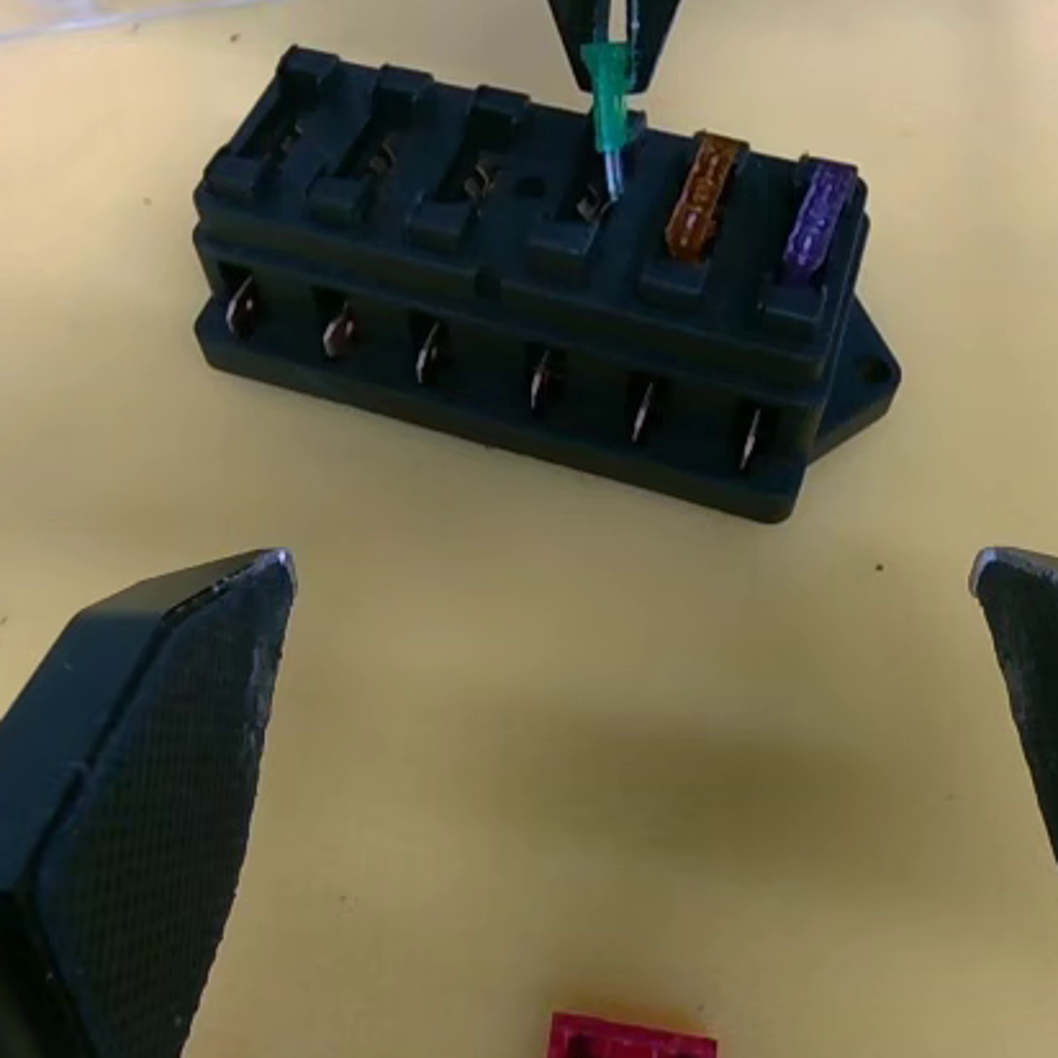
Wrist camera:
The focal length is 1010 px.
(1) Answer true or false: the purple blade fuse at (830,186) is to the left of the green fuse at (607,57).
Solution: False.
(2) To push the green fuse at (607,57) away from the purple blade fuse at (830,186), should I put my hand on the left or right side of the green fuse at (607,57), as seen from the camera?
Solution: Right.
